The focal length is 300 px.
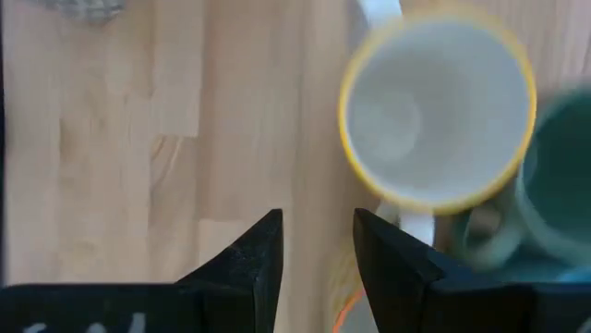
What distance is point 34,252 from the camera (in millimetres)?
304

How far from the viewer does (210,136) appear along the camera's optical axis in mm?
285

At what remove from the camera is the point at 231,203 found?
0.289 metres

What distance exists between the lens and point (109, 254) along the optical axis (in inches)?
11.82

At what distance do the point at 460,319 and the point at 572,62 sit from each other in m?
0.330

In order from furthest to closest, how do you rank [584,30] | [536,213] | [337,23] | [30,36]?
[30,36], [584,30], [337,23], [536,213]

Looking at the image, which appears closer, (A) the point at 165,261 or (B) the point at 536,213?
(B) the point at 536,213

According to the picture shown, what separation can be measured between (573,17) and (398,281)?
33.1 centimetres

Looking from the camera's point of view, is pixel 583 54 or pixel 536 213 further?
pixel 583 54

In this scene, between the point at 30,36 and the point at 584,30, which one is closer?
the point at 584,30

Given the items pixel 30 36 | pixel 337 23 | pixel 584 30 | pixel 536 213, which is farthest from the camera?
pixel 30 36

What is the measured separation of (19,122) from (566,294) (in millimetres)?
400

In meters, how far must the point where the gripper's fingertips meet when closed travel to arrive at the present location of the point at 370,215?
0.019

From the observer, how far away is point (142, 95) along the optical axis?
11.19 inches

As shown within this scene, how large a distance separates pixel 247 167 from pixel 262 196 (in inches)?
1.23

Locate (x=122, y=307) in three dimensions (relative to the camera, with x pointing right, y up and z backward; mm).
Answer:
(-20, -16, -35)

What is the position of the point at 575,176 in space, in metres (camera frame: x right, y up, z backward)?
(0.175, -0.005, -0.182)

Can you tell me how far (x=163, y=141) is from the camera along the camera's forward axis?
28.7 centimetres

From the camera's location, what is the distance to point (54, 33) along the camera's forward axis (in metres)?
0.283

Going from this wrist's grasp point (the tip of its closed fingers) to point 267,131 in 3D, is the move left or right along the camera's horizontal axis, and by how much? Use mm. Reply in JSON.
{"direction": "left", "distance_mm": 34}

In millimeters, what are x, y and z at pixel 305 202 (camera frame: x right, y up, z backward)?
(10, -28, -240)

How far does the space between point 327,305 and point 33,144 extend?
320 mm

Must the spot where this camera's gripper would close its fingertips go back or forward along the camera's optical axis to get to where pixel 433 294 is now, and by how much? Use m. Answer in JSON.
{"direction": "back", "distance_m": 0.052}

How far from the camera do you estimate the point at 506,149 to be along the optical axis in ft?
0.428

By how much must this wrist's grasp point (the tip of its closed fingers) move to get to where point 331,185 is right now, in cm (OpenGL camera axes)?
(2.1, 0.4, -12.9)

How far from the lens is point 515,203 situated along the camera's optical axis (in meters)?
0.143

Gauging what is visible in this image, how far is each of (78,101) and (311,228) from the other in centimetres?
25.4
